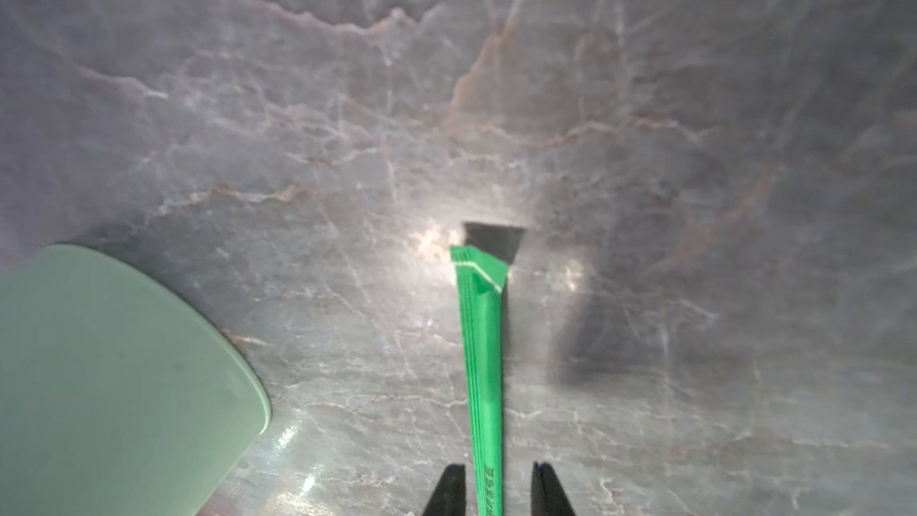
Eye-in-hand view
If the hand keeps moving straight where it points, how far until the fingertips are level with the straw at (480, 359)?
=> 18 millimeters
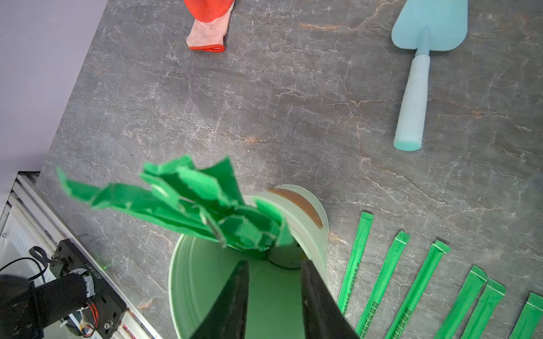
If the hand keeps moving straight where it points, how far until the fingertips are level with the blue trowel at (423, 58)?
=> 183 millimeters
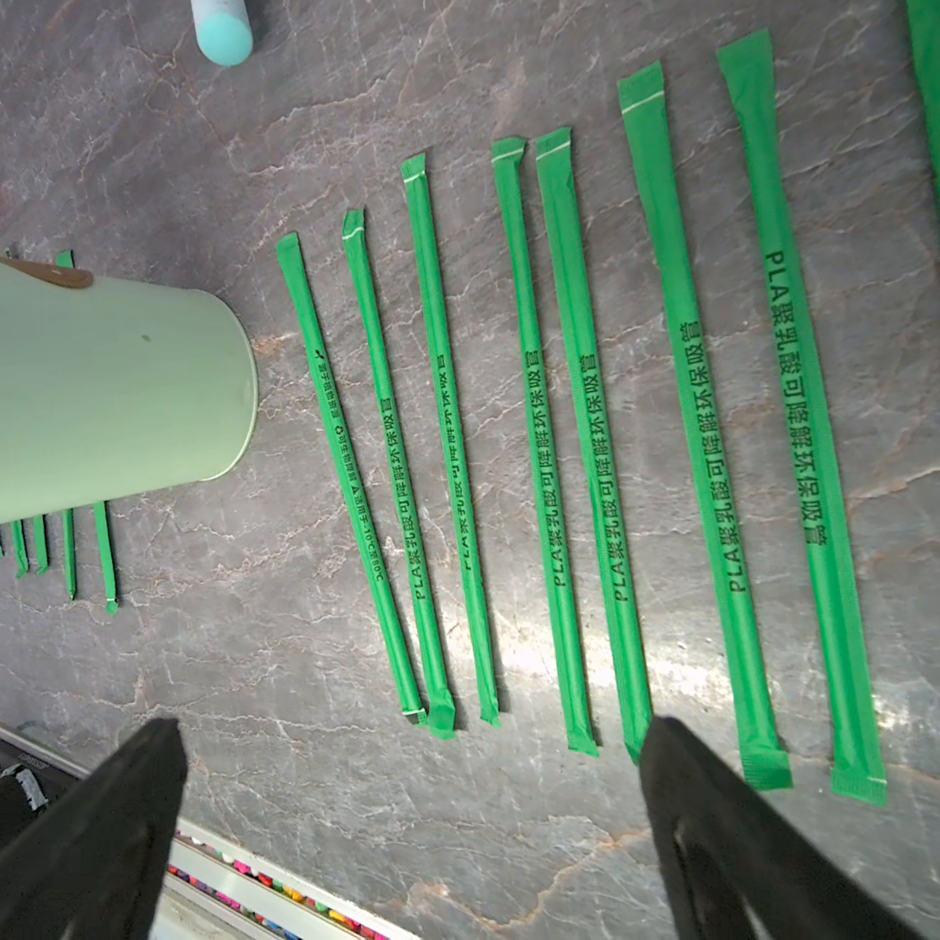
If the hand keeps moving straight where it points, how far until the fingertips are level with the storage container at (52, 381)?
=> 131 millimeters
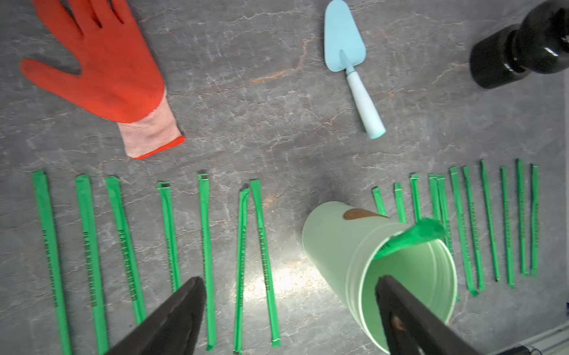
If the hand keeps moving straight where it points, how far until the fingertips are level with the red glove at (102, 61)?
=> 215 millimeters
